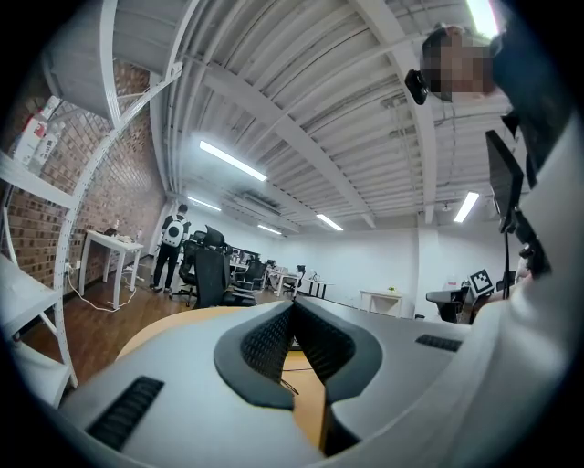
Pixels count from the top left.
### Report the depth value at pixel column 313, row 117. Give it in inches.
From where the picture was taken, pixel column 313, row 117 is about 59.4 inches away.

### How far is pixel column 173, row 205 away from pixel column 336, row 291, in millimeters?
The distance of pixel column 173, row 205 from pixel column 336, row 291 is about 5905 millimeters.

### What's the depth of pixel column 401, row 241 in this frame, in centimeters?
The distance between the lens and pixel column 401, row 241 is 321.7 centimeters.

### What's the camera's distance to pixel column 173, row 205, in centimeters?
Pixel column 173, row 205 has a depth from the camera of 361.6 centimeters.

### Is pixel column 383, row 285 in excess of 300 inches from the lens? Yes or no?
no

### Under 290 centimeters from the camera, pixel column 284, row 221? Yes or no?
no

